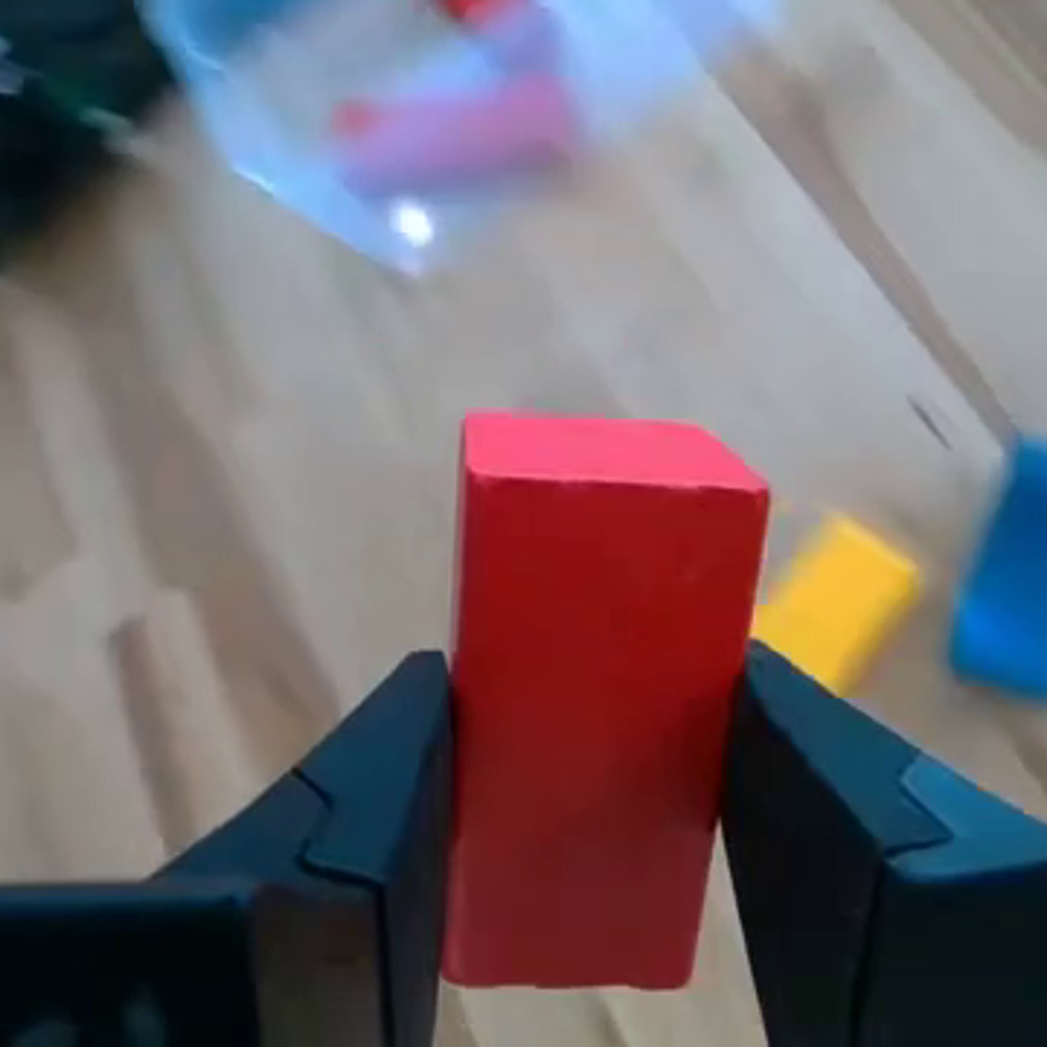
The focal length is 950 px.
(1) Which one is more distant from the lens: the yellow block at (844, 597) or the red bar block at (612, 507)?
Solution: Farther: the yellow block
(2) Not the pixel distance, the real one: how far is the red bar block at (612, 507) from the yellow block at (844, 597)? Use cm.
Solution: Best guess: 19.8 cm.
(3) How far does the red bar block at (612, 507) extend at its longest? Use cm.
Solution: Approximately 6.3 cm.
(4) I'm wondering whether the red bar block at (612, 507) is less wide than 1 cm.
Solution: No
